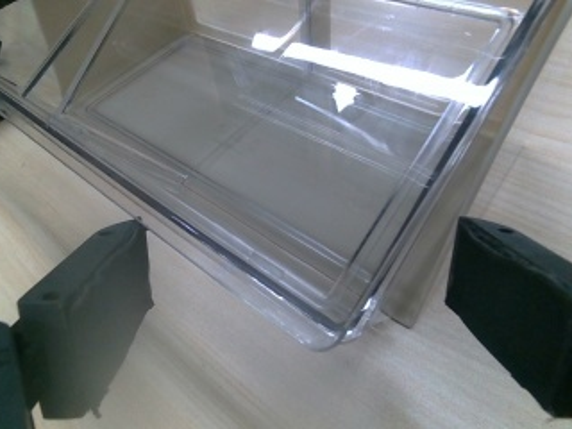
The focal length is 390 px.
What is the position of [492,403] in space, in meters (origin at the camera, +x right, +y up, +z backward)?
(0.077, -0.071, -0.150)

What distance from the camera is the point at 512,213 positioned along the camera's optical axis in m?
0.194

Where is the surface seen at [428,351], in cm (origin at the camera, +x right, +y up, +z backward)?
(5.8, -5.6, -16.2)

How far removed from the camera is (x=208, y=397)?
0.159 meters

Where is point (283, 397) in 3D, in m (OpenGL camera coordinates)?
(-0.001, -0.074, -0.157)

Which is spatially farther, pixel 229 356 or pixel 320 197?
pixel 320 197

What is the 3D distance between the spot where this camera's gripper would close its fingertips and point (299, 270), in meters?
0.081

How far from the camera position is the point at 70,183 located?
24.1 centimetres

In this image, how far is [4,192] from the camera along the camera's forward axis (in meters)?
0.243

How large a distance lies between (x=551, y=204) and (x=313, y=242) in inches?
4.60

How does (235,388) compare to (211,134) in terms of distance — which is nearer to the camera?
(235,388)

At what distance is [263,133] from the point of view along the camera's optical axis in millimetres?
248

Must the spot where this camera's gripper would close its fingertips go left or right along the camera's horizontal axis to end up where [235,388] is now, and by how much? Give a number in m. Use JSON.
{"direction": "left", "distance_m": 0.024}

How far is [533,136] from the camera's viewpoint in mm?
222

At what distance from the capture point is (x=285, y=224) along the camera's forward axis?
20.7 centimetres

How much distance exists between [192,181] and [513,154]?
181 mm

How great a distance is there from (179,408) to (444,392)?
0.347ft

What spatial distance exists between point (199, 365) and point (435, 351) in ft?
0.325

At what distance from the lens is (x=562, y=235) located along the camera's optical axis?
185mm

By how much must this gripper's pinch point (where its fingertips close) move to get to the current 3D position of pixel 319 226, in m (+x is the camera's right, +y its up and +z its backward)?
(0.014, 0.000, -0.092)

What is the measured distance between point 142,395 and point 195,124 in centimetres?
17.0

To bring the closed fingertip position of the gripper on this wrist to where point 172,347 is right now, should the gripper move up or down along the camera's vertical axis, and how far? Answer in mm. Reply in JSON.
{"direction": "down", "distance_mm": 54}

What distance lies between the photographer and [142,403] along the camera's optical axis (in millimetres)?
160

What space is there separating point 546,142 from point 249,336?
0.623 feet

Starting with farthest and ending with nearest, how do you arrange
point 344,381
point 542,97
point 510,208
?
point 542,97 > point 510,208 > point 344,381

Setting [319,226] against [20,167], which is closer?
[319,226]

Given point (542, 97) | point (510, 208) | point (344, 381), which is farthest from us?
point (542, 97)
